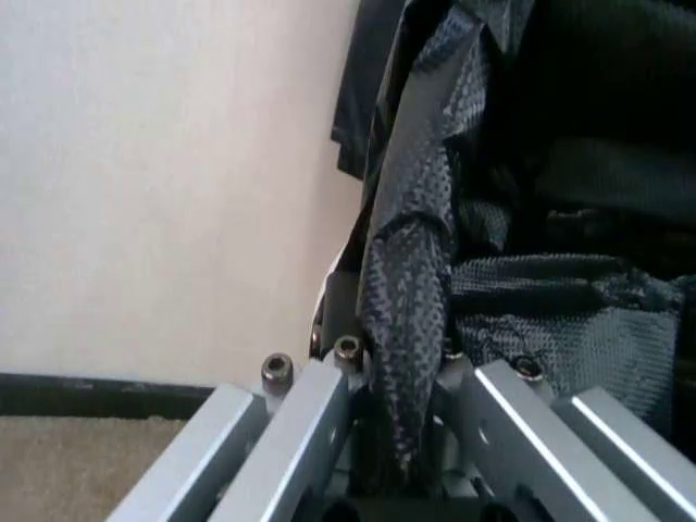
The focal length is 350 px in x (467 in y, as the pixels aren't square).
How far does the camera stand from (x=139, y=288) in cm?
39.1

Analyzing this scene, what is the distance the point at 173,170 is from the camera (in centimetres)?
33.5

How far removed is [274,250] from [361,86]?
177mm

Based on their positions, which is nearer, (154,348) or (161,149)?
(161,149)

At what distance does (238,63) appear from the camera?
301 mm

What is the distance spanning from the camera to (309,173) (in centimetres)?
36.1

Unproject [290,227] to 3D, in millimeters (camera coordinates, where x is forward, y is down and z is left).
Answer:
(388, -29, 62)

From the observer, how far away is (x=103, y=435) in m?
0.447

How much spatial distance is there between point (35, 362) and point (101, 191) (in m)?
0.211

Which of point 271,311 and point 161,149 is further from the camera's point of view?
point 271,311

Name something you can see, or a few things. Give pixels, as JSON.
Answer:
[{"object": "garbage bag", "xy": [405, 327]}]

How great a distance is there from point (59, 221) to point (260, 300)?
0.207 m

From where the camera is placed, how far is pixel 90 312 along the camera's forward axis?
39.5cm

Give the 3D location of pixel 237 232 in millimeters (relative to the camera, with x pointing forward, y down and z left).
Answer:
(379, -25, 118)

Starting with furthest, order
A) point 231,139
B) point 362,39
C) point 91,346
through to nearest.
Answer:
point 91,346
point 231,139
point 362,39

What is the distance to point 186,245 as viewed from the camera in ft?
1.233

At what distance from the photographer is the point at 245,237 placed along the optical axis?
0.384m

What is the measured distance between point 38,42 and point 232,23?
14.9 cm
